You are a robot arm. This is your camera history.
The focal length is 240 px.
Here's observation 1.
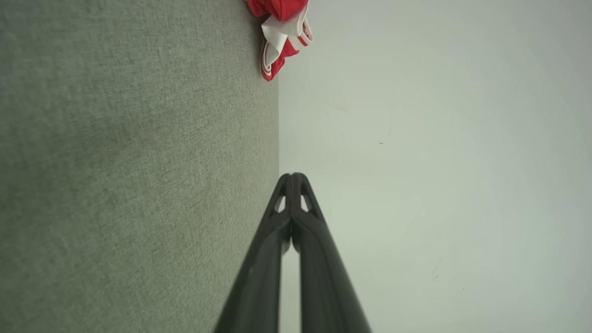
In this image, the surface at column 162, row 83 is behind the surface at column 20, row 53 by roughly 6.8cm.
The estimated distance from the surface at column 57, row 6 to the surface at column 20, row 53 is 2.3cm.
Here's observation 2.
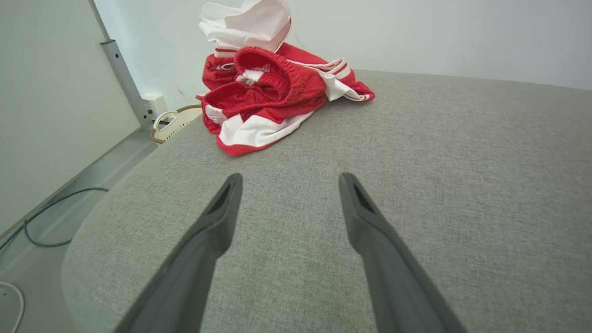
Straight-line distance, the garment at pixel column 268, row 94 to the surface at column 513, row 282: 25.4cm.
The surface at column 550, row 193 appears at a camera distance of 18.8cm.
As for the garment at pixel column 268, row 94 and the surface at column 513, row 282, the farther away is the garment at pixel column 268, row 94.
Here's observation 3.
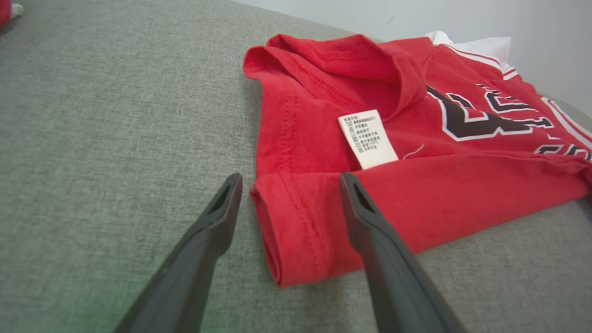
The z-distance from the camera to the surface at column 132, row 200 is 9.4cm.
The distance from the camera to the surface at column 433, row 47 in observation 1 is 48.0cm.
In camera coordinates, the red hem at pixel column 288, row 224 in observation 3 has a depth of 9.7cm.
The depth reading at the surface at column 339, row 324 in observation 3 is 9.1cm.
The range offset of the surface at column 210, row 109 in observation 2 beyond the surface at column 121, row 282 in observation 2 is 9.9cm.
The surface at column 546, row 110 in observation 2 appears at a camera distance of 27.9cm.
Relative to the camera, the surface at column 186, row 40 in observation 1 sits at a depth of 16.6cm.
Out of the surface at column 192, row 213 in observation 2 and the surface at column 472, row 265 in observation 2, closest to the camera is the surface at column 472, row 265 in observation 2.
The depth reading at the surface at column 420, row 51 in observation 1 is 48.4cm.
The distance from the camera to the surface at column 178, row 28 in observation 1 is 15.8cm.
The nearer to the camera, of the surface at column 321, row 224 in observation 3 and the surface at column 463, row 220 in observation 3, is the surface at column 321, row 224 in observation 3.
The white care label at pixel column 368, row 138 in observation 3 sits 13.7cm from the camera.
